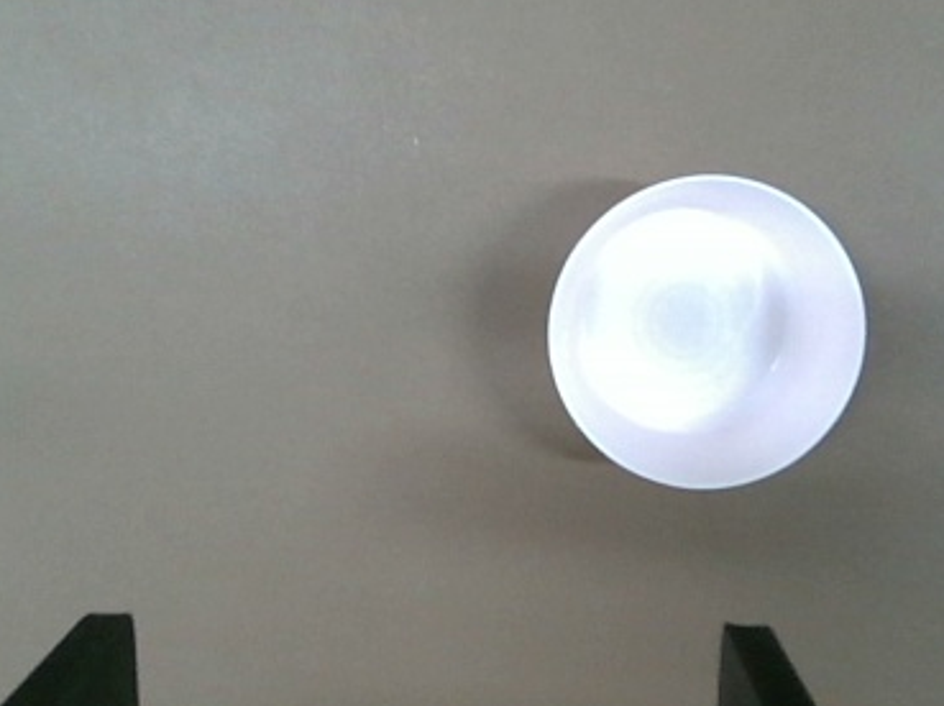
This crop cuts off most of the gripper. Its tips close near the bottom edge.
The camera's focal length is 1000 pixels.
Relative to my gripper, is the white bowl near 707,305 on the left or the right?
Should be right.

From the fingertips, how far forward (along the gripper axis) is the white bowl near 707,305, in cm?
25.0 cm.

